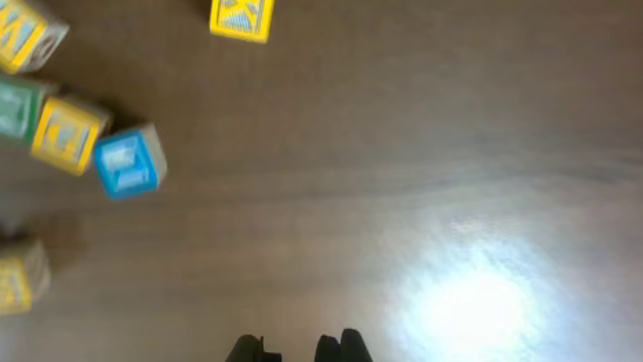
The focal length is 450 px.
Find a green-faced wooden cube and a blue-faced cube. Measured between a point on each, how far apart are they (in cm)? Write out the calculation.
Green-faced wooden cube: pixel (13, 96), depth: about 23.4 cm
Blue-faced cube: pixel (129, 155), depth: about 24.8 cm
Difference across the image: about 6.5 cm
Depth difference = 24.8 - 23.4 = 1.4 cm
Total distance = sqrt(difference across the image^2 + depth difference^2) = sqrt(6.5^2 + 1.4^2) = 6.6 cm
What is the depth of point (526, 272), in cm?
32.0
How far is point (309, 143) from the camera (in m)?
0.281
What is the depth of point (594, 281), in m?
0.325
